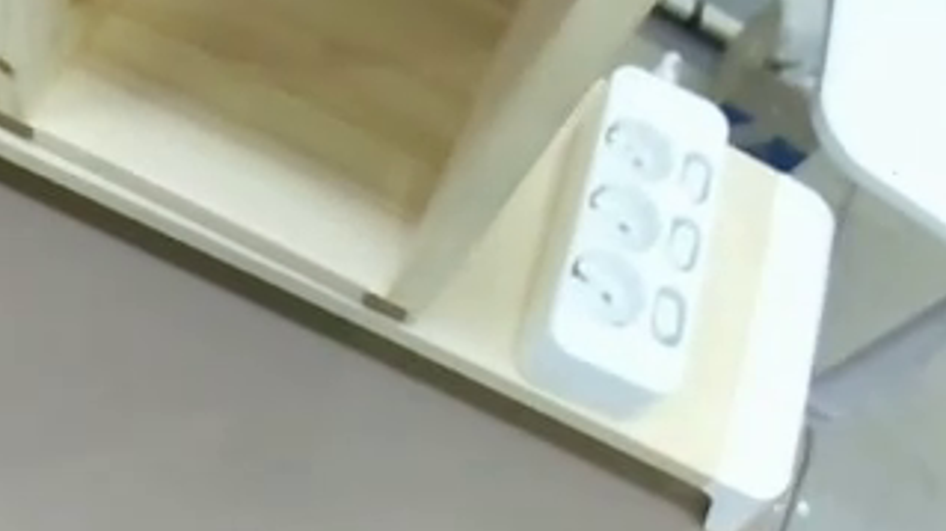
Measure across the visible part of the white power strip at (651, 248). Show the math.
Physical span ≈ 7.9 cm
Edge pixels: (552, 223), (707, 262)
Apparent span = sqrt((707 - 552)^2 + (262 - 223)^2) = 160 px
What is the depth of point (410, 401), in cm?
53.4
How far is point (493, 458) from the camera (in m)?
0.53
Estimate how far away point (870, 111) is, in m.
0.71
